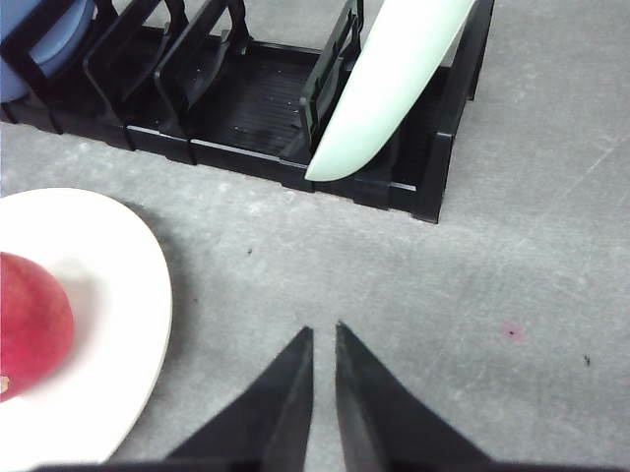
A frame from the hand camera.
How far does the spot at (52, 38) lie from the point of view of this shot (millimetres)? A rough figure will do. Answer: 331 mm
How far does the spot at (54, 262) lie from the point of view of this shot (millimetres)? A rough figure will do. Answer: 297 mm
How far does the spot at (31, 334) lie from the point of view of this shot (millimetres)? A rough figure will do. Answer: 219 mm
